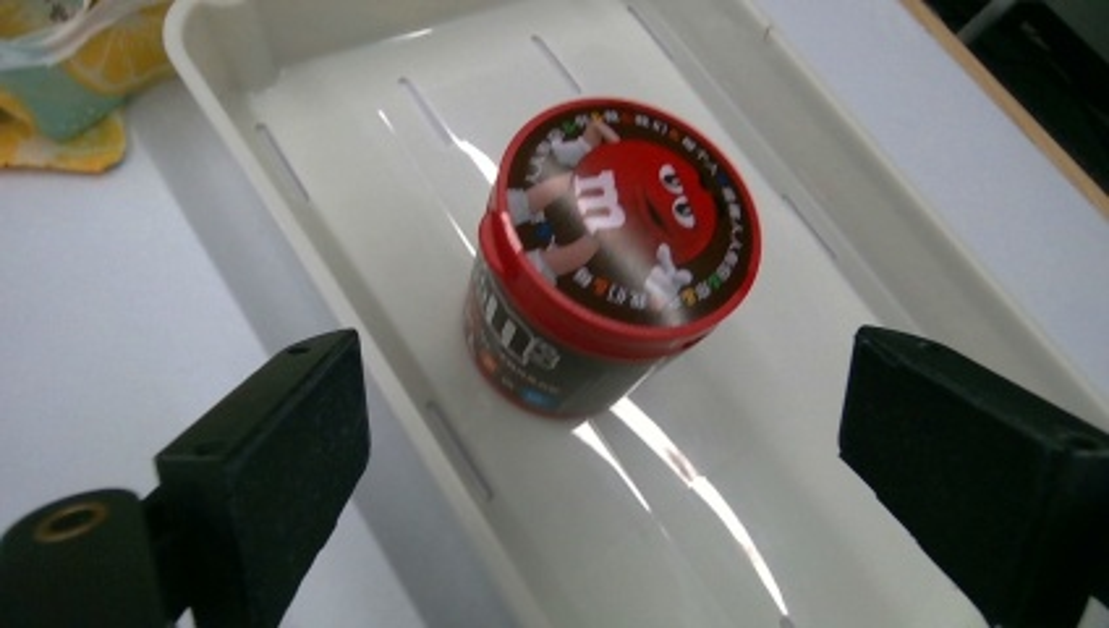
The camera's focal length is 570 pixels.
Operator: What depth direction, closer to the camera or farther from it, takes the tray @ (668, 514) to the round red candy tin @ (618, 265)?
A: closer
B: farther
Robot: A
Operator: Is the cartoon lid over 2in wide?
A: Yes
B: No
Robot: A
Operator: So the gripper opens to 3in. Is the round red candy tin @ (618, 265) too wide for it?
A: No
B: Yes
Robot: A
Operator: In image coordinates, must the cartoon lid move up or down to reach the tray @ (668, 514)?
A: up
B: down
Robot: B
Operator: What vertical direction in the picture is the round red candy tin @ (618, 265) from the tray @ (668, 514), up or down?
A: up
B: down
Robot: A
